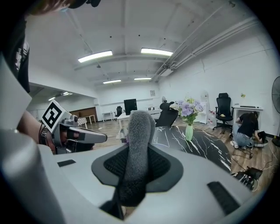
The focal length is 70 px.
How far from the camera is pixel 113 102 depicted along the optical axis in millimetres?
5310

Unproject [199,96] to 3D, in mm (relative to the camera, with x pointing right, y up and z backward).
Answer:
(2547, 623, -2228)

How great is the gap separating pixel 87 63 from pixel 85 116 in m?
4.508

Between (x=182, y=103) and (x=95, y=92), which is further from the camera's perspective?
(x=95, y=92)

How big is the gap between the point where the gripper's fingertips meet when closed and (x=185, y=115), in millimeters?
375

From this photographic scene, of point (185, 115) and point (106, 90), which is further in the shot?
point (106, 90)

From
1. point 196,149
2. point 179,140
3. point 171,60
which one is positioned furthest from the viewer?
point 171,60

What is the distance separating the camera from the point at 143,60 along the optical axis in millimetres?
2901

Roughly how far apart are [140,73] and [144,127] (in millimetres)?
5167

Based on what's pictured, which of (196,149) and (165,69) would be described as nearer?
(196,149)

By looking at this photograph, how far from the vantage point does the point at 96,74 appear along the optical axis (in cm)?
355.8

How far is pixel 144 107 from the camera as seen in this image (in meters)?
5.578

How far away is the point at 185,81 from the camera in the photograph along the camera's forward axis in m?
2.879

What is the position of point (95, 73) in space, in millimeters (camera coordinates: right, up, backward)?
(-2891, 2367, -3426)

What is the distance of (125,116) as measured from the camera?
1.967 m

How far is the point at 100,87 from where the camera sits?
5058mm

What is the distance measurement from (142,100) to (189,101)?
5221 mm

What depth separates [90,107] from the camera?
494.4 centimetres

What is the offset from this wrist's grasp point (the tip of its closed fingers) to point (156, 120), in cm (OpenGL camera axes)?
(51.6, -24.8, -192.6)

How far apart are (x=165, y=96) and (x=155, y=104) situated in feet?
3.734

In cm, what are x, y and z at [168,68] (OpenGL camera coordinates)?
(164.3, 246.2, -325.8)

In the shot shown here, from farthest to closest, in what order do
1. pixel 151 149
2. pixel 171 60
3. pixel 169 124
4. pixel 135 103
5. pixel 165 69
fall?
1. pixel 165 69
2. pixel 171 60
3. pixel 135 103
4. pixel 169 124
5. pixel 151 149

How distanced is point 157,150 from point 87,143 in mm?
191

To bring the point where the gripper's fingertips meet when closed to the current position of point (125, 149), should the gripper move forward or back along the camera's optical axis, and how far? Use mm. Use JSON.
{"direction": "back", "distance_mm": 23}

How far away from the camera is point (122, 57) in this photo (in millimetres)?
2700

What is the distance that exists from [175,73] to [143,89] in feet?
9.261

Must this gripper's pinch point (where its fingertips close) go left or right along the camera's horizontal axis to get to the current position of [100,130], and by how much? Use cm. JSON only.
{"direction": "left", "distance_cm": 220.9}
